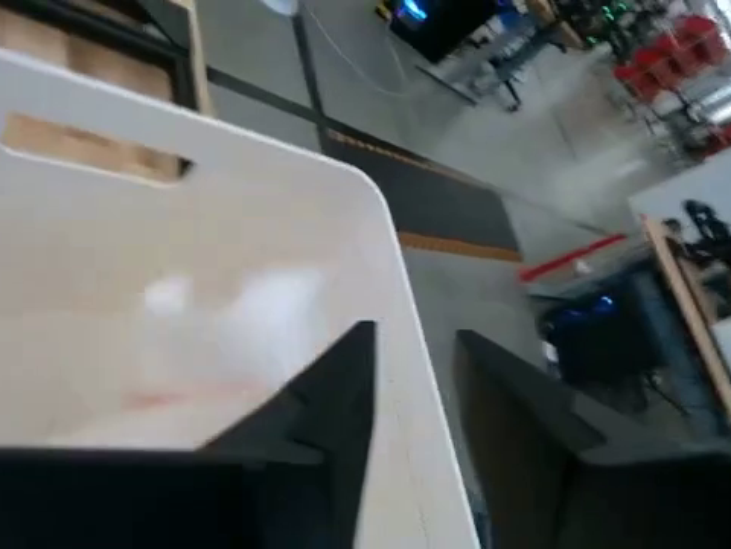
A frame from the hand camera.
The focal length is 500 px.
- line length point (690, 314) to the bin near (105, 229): 2.7 metres
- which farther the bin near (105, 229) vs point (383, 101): Point (383, 101)
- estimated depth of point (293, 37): 2.1 metres
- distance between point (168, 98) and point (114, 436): 0.3 metres
